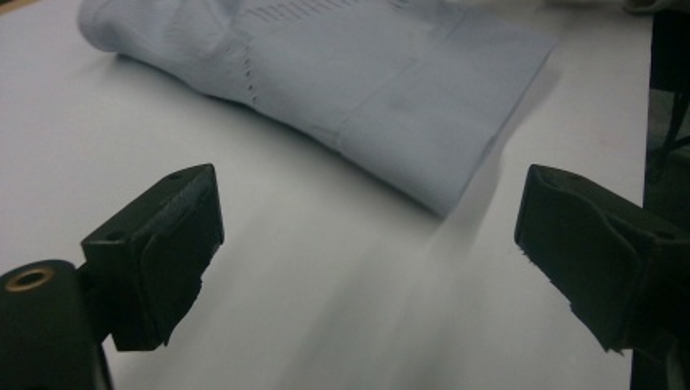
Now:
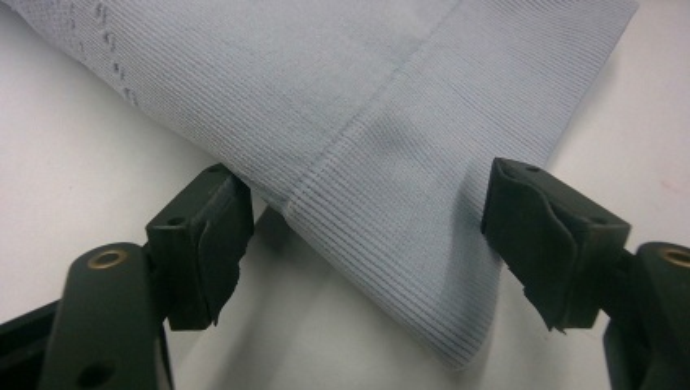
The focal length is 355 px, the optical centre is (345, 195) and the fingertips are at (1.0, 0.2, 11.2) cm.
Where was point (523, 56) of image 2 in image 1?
[483, 70]
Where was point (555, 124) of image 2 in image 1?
[506, 106]
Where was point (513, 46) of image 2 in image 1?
[477, 65]
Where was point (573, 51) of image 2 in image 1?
[516, 66]
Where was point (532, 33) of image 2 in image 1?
[490, 58]
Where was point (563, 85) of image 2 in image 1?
[511, 85]
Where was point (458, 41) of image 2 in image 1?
[440, 61]
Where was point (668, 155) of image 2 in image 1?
[604, 127]
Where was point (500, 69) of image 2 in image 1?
[468, 76]
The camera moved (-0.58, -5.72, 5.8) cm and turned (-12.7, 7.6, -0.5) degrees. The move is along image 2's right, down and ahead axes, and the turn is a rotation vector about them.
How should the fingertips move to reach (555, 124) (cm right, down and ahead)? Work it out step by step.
Same point in image 1: (506, 106)
Lens distortion: small
Corrected for the turn = (506, 106) rotated by (12.7, -7.6, 0.5) degrees = (464, 24)
Shift in y = 24 - 124 = -100 px
Pixels from centre = 24 - 195 = -171 px
Depth = (focal length * move down - pixels from centre * move ahead) / shift = (355 * (-5.72) - (-171) * 5.8) / (-100) = (-2030.6 - (-991.8)) / (-100) = -1038.8 / (-100) = 10.4 cm
Right of the camera = (x - centre x) * depth / focal length = (555 - 345) * 10.4 / 355 = 6.2 cm
Down from the camera = (y - centre y) * depth / focal length = (124 - 195) * 10.4 / 355 = -2.1 cm
From the fingertips = (right, down, depth) - fingertips = (6.2, -2.1, 10.4) - (1.0, 0.2, 11.2) = (5.2, -2.3, -0.8) cm
Would closing now pinch that exact spot? no
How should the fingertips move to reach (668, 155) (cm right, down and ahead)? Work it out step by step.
Same point in image 1: (604, 127)
Lens distortion: small
Corrected for the turn = (604, 127) rotated by (12.7, -7.6, 0.5) degrees = (553, 52)
Shift in x = 553 - 668 = -115 px
Pixels from centre = 553 - 345 = 208 px
Depth = (focal length * move right - pixels from centre * move ahead) / shift = (355 * (-0.58) - 208 * 5.8) / (-115) = (-205.9 - 1206.4) / (-115) = -1412.3 / (-115) = 12.3 cm
Right of the camera = (x - centre x) * depth / focal length = (668 - 345) * 12.3 / 355 = 11.2 cm
Down from the camera = (y - centre y) * depth / focal length = (155 - 195) * 12.3 / 355 = -1.4 cm
From the fingertips = (right, down, depth) - fingertips = (11.2, -1.4, 12.3) - (1.0, 0.2, 11.2) = (10.2, -1.6, 1.1) cm
Would closing now pinch that exact spot? no
